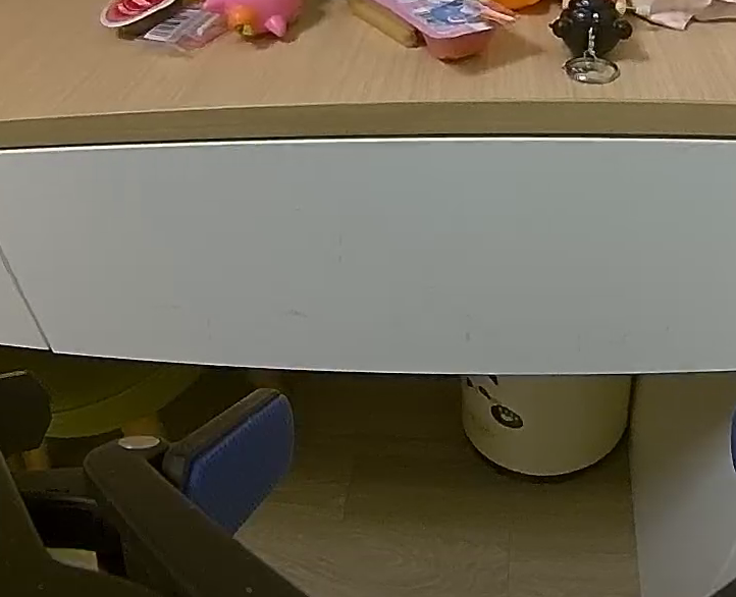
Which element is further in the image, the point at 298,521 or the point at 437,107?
the point at 298,521

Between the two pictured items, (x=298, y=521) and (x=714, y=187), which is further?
(x=298, y=521)

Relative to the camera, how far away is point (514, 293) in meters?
0.380

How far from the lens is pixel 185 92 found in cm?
35.4

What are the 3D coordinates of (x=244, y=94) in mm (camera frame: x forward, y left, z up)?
(344, 59, 92)

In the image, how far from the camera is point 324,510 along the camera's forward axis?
0.927 metres

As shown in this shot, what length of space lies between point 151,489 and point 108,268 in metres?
0.358

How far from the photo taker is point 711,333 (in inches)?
14.86

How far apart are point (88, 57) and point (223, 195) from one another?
12.9 cm

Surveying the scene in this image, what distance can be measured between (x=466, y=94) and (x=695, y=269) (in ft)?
0.469

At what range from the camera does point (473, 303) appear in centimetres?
38.9

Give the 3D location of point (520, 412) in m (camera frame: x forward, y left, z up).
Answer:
(0.808, -0.161, -0.123)

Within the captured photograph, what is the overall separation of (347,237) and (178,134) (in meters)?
0.095

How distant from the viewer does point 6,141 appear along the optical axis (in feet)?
1.221

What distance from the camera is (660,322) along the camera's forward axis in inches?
14.91

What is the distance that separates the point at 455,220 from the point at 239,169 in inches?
4.14

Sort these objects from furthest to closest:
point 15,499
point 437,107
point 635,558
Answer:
point 635,558 > point 437,107 > point 15,499

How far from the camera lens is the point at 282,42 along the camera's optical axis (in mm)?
379

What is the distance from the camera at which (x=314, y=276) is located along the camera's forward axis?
1.293 ft

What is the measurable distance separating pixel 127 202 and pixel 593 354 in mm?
258

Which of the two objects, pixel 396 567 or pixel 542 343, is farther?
pixel 396 567

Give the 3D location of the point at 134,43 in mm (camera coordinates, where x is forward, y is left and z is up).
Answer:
(406, 137, 140)

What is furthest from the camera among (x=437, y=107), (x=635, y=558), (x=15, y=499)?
(x=635, y=558)
